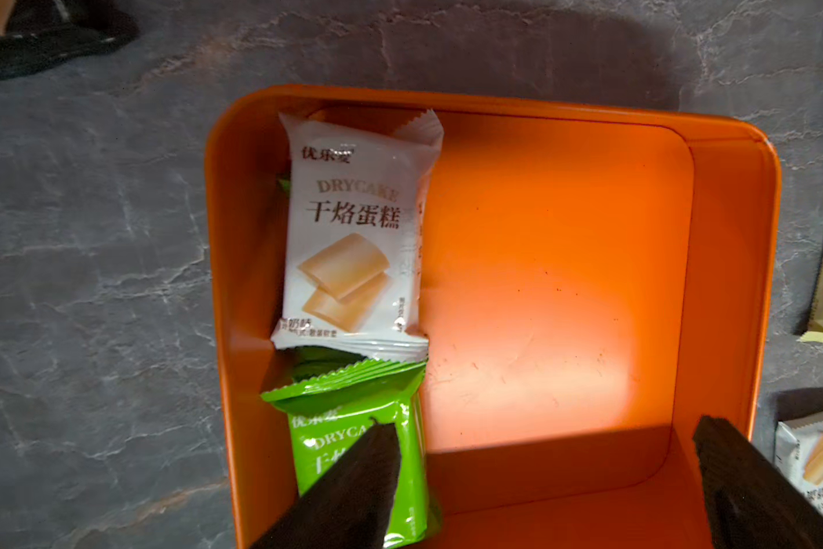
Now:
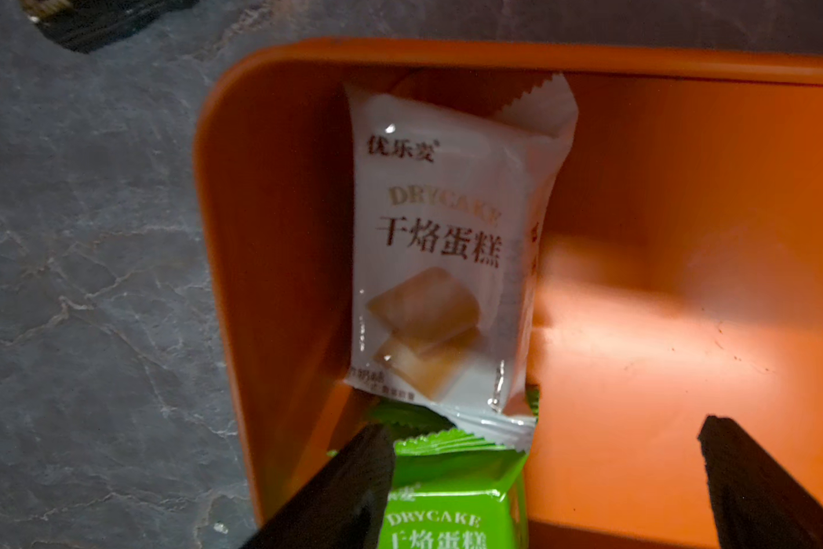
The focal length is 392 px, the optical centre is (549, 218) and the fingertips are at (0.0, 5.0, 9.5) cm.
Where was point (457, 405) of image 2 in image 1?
[370, 333]
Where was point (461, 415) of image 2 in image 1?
[373, 342]
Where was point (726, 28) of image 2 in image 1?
[527, 87]
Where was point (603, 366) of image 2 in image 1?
[473, 310]
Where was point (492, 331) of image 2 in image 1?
[396, 272]
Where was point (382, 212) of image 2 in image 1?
[312, 198]
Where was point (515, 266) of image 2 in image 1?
[410, 226]
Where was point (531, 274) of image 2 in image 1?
[420, 233]
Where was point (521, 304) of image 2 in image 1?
[415, 252]
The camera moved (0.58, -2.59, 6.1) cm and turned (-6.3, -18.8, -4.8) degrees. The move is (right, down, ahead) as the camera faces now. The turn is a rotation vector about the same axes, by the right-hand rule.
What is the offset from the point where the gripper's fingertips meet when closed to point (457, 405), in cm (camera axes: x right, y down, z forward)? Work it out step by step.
Match in image 1: (370, 333)
Lens distortion: small
Without the rotation = (370, 333) rotated by (6.3, 18.8, 4.8) degrees = (506, 271)
Parallax in y = 271 - 405 = -134 px
Pixels from centre = 271 - 218 = 53 px
Depth = (focal length * move down - pixels from centre * move ahead) / parallax = (392 * (-2.59) - 53 * 6.1) / (-134) = (-1015.28 - 323.3) / (-134) = -1338.58 / (-134) = 10.0 cm
Right of the camera ~ -2.3 cm
Down from the camera ~ 4.5 cm
From the fingertips = (right, down, depth) - fingertips = (-2.3, 4.5, 10.0) - (0.0, 5.0, 9.5) = (-2.3, -0.5, 0.5) cm
Between the fingers? maybe
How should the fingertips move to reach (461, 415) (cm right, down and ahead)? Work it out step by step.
Match in image 1: (373, 342)
Lens distortion: small
Without the rotation = (373, 342) rotated by (6.3, 18.8, 4.8) degrees = (508, 279)
Parallax in y = 279 - 415 = -136 px
Pixels from centre = 279 - 218 = 61 px
Depth = (focal length * move down - pixels from centre * move ahead) / parallax = (392 * (-2.59) - 61 * 6.1) / (-136) = (-1015.28 - 372.1) / (-136) = -1387.38 / (-136) = 10.2 cm
Right of the camera ~ -2.3 cm
Down from the camera ~ 4.8 cm
From the fingertips = (right, down, depth) - fingertips = (-2.3, 4.8, 10.2) - (0.0, 5.0, 9.5) = (-2.3, -0.2, 0.7) cm
Between the fingers? maybe
